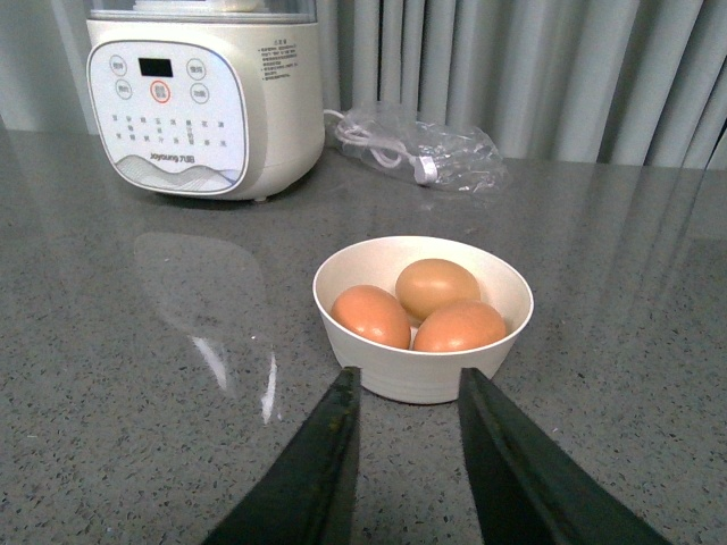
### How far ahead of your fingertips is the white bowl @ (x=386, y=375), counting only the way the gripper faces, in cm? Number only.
9.3

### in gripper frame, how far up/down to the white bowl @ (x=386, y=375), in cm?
8.3 down

